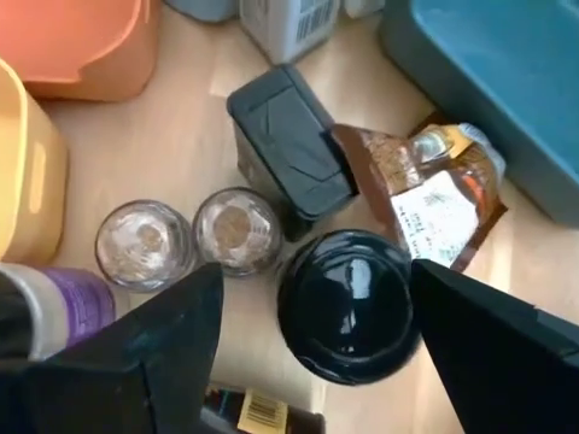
Q: If this photo were mirrored left to right, would the brown packet located at (392,164) end up on the left half?
A: yes
Q: If you spun the picture half a turn, which of the black-lidded jar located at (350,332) or the brown packet located at (392,164) would sit higher in the frame?
A: the black-lidded jar
